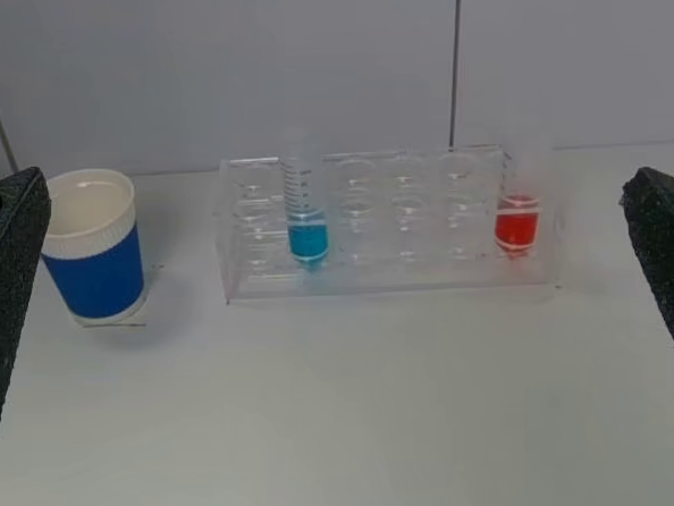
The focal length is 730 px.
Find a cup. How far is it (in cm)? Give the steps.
Position in the image: (90, 242)
Endpoints: (82, 170), (98, 324)
Size in the image = sqrt((98 - 82)^2 + (324 - 170)^2) = 155 px
True size: about 11.2 cm
Depth = focal length * true size / size in the image = 730 * 11.2 / 155 = 52.7 cm
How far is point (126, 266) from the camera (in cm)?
51.5
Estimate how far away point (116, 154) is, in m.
0.70
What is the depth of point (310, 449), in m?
0.43
